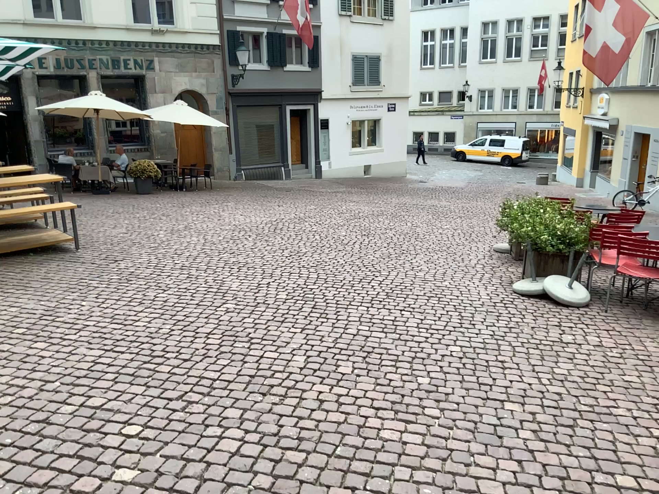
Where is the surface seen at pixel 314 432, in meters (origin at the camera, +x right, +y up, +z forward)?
(-0.05, -0.99, 2.92)

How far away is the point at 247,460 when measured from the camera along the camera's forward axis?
8.60 ft

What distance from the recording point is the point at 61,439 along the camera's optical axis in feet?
9.00

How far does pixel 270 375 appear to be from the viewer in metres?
3.66

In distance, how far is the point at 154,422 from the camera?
9.69 feet

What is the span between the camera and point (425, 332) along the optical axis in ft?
15.4

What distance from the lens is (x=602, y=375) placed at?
3.85 metres

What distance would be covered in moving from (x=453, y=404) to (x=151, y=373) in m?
1.94

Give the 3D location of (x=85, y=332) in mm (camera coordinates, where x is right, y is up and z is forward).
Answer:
(-1921, -681, 4402)

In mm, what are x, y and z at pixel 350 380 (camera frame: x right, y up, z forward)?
(173, -885, 3627)

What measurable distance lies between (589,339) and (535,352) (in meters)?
0.68

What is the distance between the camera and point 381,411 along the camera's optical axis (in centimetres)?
319

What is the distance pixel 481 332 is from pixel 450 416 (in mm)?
1705

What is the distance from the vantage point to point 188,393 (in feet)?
10.9

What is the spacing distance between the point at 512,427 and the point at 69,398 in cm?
254

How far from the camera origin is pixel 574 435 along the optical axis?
2.99 meters
